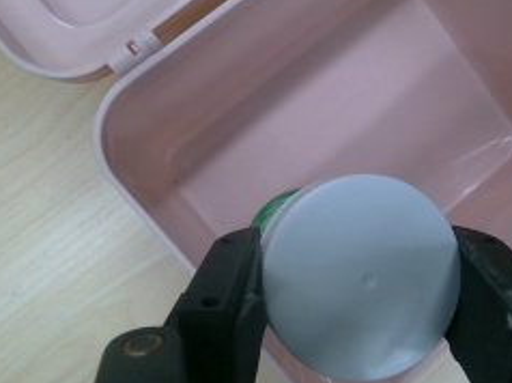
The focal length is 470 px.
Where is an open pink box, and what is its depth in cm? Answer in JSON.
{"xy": [392, 106], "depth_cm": 30.9}
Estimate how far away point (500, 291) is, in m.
0.08
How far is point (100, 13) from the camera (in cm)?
19.1
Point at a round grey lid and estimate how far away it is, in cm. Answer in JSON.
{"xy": [360, 289], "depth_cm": 8.7}
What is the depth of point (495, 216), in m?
0.27
